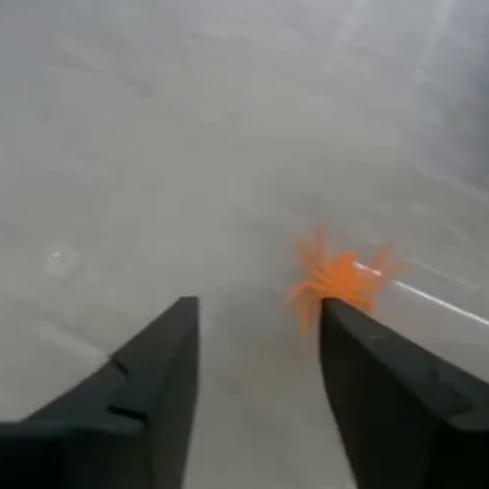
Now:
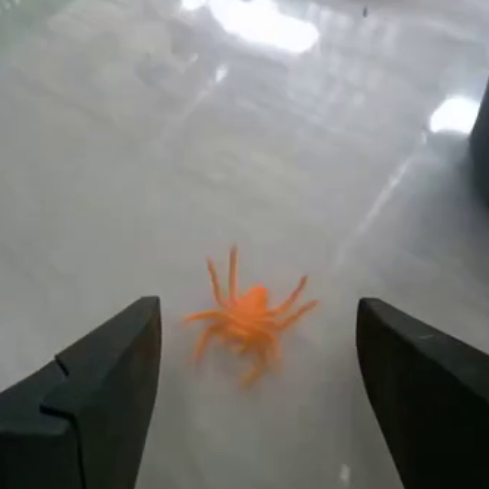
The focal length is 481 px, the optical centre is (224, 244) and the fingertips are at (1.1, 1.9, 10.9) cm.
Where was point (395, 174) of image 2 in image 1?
[453, 95]
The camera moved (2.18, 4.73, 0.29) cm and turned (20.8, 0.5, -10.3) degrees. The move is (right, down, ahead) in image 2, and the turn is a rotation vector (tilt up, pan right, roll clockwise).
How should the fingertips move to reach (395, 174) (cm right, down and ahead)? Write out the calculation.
Match in image 1: (453, 95)
Lens distortion: small
With the camera's turn undone = (453, 95) rotated by (-20.8, -0.5, 10.3) degrees = (448, 315)
Disparity in y = 315 − 174 = 141 px
Pixels from centre = 315 − 244 = 71 px
Depth = (focal length × move down − pixels from centre × move ahead) ÷ disparity = (481 × 4.73 − 71 × 0.29) ÷ 141 = (2275.13 − 20.59) ÷ 141 = 2254.54 ÷ 141 = 16.0 cm
Right of the camera = (x − centre x) × depth ÷ focal length = (395 − 224) × 16.0 ÷ 481 = 5.7 cm
Down from the camera = (y − centre y) × depth ÷ focal length = (174 − 244) × 16.0 ÷ 481 = -2.3 cm
From the fingertips = (right, down, depth) − fingertips = (5.7, -2.3, 16.0) − (1.1, 1.9, 10.9) = (4.6, -4.2, 5.1) cm
Between the fingers? no
